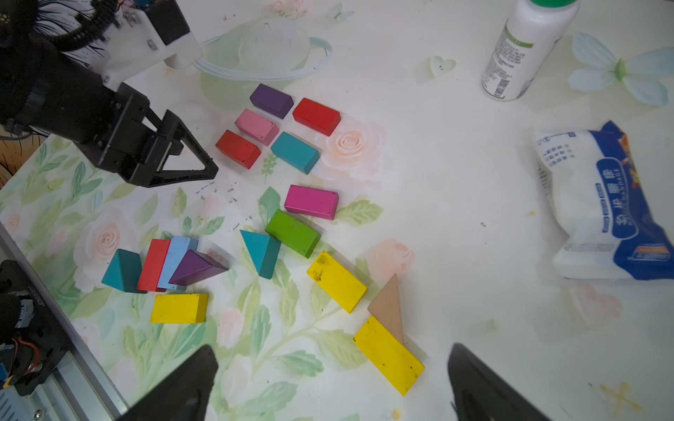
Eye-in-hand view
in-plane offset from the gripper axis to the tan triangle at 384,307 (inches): right by 1.9, down by 2.9
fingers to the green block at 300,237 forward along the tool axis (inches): 6.5
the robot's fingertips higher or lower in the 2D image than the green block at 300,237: lower
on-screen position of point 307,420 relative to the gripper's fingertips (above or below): below
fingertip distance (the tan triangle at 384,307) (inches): 5.0
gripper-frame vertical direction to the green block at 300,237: down
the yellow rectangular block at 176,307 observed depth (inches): 10.5
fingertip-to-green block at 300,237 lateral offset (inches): left by 1.4
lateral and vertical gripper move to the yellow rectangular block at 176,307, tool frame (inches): left by 7.0, down by 4.5
